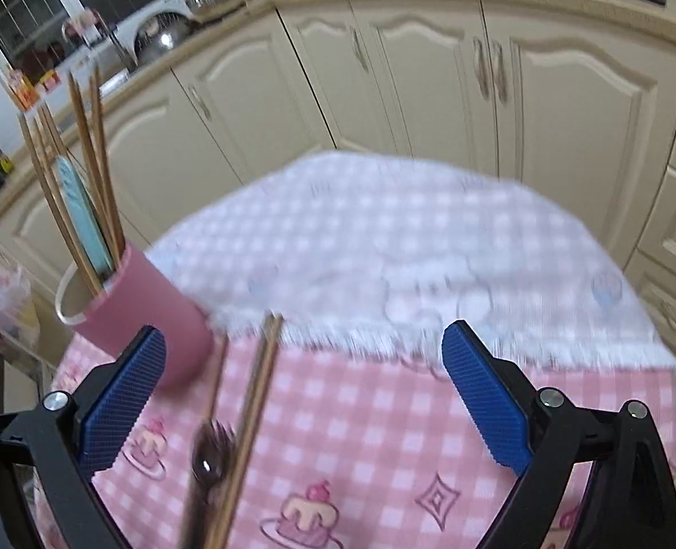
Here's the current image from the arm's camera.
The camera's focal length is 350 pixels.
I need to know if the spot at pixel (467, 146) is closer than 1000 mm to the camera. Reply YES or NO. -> YES.
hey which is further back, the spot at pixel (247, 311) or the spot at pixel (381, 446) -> The spot at pixel (247, 311).
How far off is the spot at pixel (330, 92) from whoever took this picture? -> About 1153 mm.
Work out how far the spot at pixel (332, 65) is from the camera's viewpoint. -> About 1012 mm.
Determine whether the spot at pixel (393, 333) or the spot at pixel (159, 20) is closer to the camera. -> The spot at pixel (393, 333).
